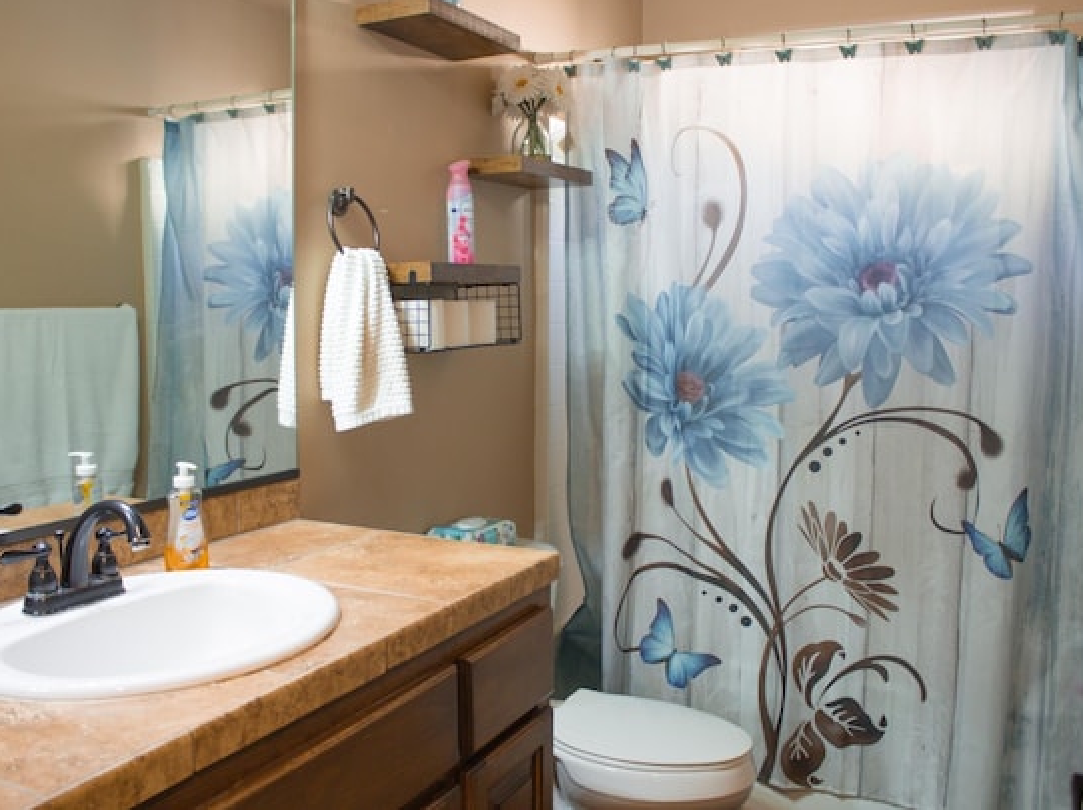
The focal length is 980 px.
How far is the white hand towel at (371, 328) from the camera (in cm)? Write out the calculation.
Opposite edges: (343, 247), (373, 423)
True size ≈ 35.6 cm
Size in the image = √((373 - 343)² + (423 - 247)²) = 179 px
Depth = focal length × true size / size in the image = 980 × 35.6 / 179 = 194.9 cm
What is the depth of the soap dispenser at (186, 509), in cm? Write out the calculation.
Opposite edges: (185, 461), (185, 570)
True size ≈ 17.1 cm
Size in the image = 570 - 461 = 109 px
Depth = focal length × true size / size in the image = 980 × 17.1 / 109 = 153.7 cm
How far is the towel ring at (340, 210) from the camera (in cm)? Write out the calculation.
Opposite edges: (340, 186), (339, 252)
True size ≈ 13.4 cm
Size in the image = √((340 - 339)² + (252 - 186)²) = 66 px
Depth = focal length × true size / size in the image = 980 × 13.4 / 66 = 199.0 cm
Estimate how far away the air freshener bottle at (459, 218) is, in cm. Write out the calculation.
Opposite edges: (461, 160), (460, 264)
True size ≈ 24.4 cm
Size in the image = √((461 - 460)² + (264 - 160)²) = 104 px
Depth = focal length × true size / size in the image = 980 × 24.4 / 104 = 229.9 cm
